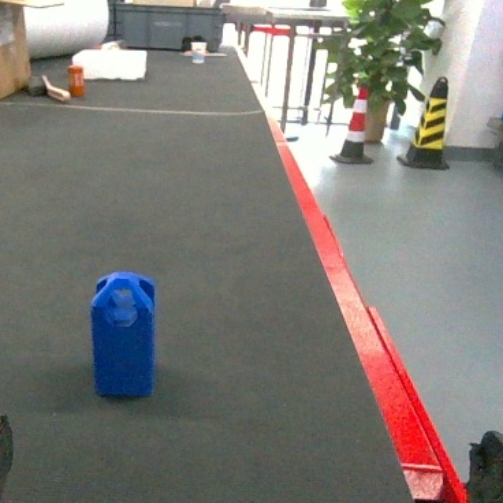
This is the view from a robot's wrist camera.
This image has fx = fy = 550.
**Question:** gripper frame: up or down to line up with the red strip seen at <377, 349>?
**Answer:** down

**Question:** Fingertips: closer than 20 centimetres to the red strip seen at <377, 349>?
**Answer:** no

